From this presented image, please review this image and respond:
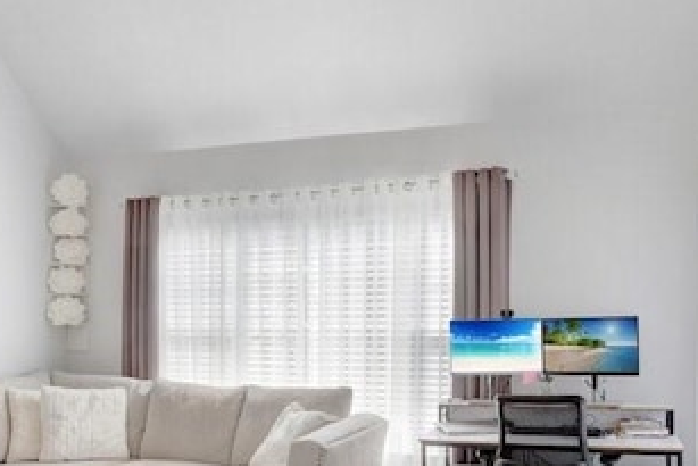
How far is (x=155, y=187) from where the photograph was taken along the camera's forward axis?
15.6ft

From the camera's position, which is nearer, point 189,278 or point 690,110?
point 690,110

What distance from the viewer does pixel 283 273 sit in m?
4.28

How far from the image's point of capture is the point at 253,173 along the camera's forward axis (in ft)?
14.7

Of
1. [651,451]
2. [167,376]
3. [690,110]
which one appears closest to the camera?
[651,451]

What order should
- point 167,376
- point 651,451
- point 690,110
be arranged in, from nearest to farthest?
1. point 651,451
2. point 690,110
3. point 167,376

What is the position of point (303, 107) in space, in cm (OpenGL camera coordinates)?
(-26, 70, -424)

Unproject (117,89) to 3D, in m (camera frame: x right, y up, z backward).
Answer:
(-1.38, 0.83, -4.46)

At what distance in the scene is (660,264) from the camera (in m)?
3.65

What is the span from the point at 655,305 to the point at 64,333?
146 inches

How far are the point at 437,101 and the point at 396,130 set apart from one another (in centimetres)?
31

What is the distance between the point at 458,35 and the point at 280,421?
2.11 meters

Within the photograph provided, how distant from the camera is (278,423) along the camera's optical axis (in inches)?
140

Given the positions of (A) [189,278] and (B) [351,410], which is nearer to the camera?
(B) [351,410]

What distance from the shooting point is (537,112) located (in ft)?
12.9

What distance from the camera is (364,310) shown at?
13.3 feet

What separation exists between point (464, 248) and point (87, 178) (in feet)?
8.68

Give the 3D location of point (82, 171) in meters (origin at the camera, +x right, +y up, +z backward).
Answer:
(-1.79, 0.39, -4.97)

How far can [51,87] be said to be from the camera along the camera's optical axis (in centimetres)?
458

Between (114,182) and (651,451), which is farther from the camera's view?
(114,182)

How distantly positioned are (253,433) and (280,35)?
2091 mm

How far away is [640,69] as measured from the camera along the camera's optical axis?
3638mm

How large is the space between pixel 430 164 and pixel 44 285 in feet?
8.65
